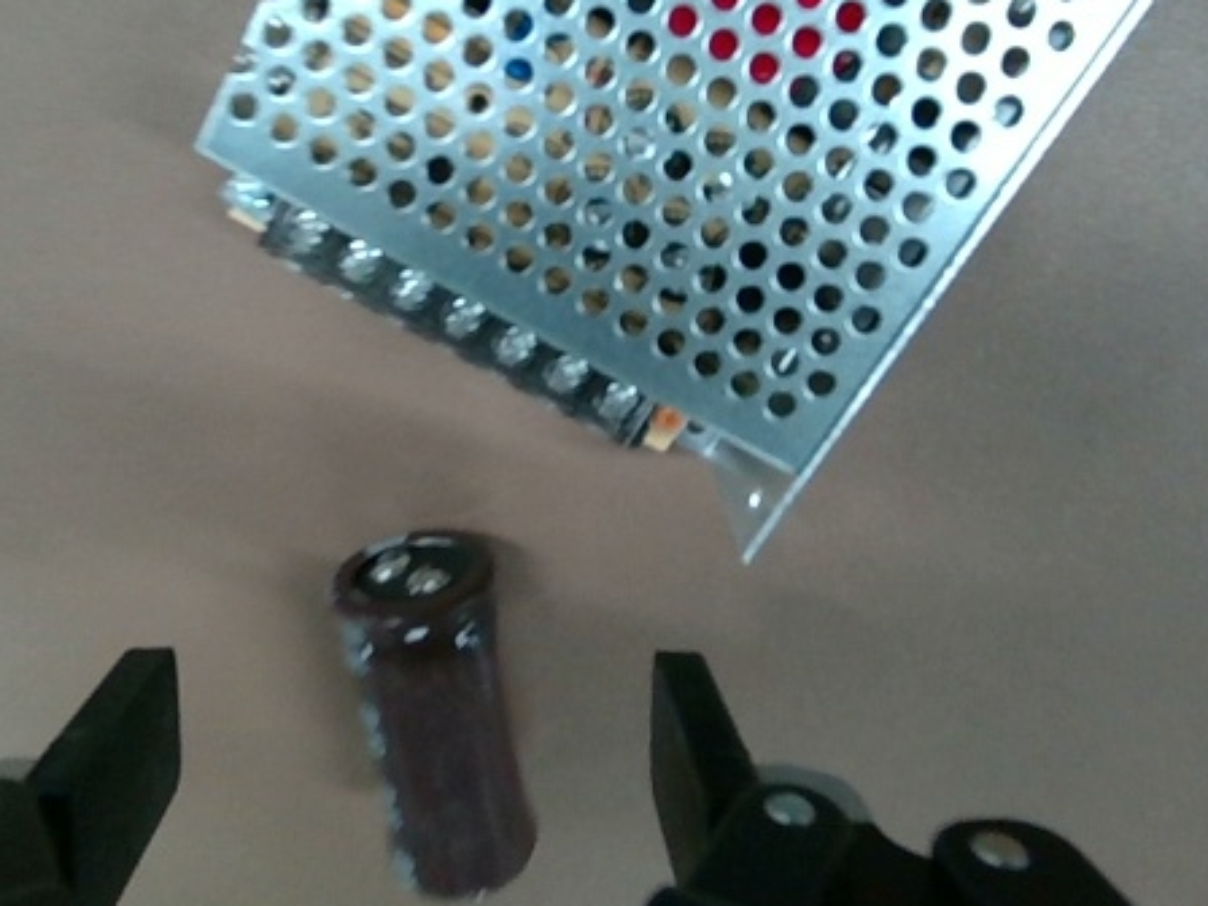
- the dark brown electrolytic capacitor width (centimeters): 2.6
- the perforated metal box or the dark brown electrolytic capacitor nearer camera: perforated metal box
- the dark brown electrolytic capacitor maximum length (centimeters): 6.8
